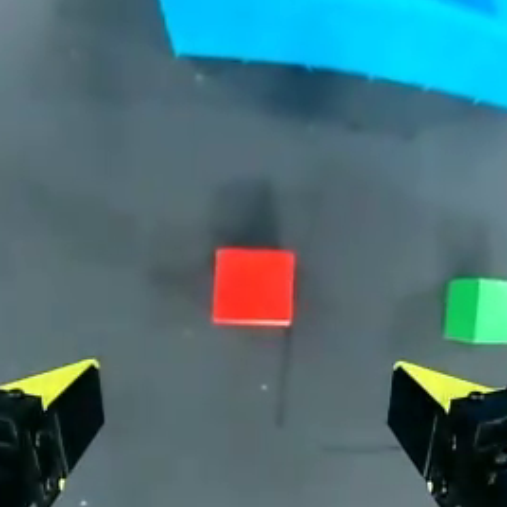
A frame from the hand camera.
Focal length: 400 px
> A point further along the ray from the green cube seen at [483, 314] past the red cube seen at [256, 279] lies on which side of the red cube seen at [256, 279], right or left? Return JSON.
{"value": "left"}
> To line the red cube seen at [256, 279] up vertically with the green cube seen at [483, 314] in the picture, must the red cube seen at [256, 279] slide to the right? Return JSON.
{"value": "yes"}
